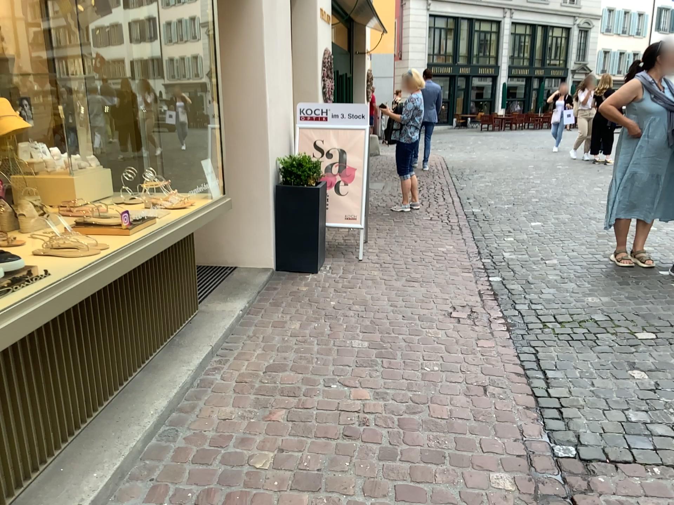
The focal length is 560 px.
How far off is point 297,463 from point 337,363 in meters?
0.87

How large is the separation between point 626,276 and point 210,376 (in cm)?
326

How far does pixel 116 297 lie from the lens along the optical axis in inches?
98.0

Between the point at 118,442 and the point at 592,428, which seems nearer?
the point at 118,442

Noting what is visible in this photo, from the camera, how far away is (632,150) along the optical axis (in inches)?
169

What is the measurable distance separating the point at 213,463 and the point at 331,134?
3.35 metres

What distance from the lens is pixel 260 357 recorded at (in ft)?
10.1

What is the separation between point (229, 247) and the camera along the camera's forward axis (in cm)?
448

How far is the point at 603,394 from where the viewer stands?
106 inches

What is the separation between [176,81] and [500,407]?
10.7 feet

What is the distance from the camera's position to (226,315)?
3.47 metres

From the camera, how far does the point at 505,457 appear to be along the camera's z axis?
7.38 feet

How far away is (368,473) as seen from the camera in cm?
214

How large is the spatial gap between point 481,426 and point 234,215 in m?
2.64

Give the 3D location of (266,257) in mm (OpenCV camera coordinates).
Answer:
(-522, 40, 4449)

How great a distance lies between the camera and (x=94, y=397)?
2.36 metres

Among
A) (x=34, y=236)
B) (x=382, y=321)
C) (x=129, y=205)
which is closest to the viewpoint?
(x=34, y=236)

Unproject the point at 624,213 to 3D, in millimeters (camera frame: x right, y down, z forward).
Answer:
(2283, -310, 4355)

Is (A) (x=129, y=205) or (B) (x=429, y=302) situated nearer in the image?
(A) (x=129, y=205)

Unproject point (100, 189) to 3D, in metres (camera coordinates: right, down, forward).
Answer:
(-1.27, -0.35, 3.06)

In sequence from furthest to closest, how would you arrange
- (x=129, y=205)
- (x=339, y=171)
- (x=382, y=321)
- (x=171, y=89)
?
(x=339, y=171)
(x=171, y=89)
(x=382, y=321)
(x=129, y=205)

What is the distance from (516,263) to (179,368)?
3.09 meters

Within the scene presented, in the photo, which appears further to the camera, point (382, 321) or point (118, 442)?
point (382, 321)
